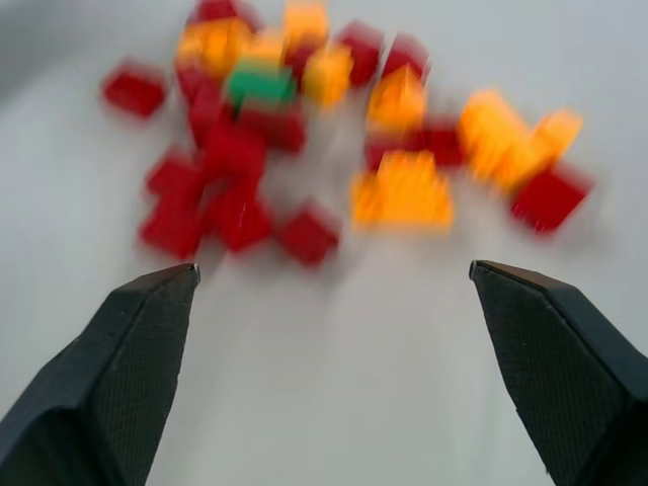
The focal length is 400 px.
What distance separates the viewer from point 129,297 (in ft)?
0.238

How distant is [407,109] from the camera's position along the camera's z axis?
0.259m

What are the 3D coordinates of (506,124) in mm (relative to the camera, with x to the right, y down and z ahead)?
(115, -72, 242)

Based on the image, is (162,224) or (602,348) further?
(162,224)

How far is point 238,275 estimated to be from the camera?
0.214m

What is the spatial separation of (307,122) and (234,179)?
7.5 cm

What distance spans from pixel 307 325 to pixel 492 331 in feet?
0.409

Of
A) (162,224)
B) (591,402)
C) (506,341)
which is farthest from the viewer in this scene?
(162,224)

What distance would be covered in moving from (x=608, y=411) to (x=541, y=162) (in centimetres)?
21.1

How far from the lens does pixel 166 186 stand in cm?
22.5

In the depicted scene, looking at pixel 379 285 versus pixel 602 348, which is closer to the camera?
pixel 602 348

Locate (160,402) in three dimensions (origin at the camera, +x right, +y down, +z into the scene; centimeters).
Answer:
(-3.0, 3.1, 7.6)

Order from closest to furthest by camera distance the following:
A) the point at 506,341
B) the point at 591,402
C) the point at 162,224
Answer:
the point at 591,402 < the point at 506,341 < the point at 162,224

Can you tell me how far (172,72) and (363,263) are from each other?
198mm

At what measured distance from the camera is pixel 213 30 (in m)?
0.278

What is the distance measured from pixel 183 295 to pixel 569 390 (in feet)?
0.259

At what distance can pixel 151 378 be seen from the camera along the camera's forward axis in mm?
72

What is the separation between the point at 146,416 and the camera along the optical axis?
0.070 metres

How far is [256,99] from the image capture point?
24.5cm

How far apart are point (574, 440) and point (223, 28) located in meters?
0.303

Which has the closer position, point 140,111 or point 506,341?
point 506,341

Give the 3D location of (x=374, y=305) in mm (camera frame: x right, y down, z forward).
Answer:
(29, 33, 213)

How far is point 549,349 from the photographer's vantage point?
0.233 ft
